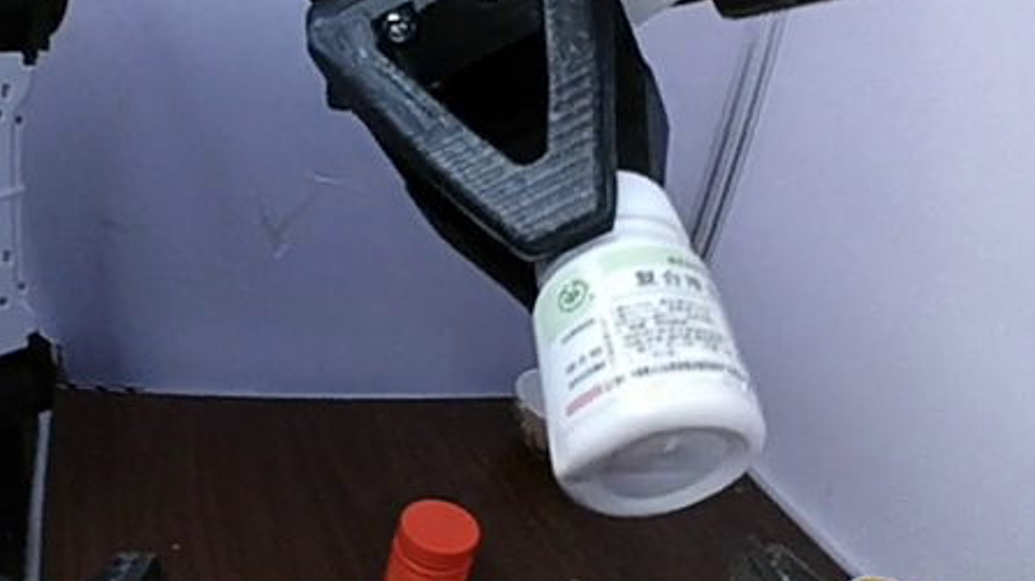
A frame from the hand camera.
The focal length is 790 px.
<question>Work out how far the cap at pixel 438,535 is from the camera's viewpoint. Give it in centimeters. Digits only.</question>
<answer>46.2</answer>
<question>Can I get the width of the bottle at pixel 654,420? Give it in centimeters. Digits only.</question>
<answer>2.8</answer>
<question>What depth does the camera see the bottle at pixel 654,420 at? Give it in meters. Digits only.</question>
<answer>0.094</answer>
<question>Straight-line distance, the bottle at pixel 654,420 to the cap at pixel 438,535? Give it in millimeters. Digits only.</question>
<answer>416</answer>
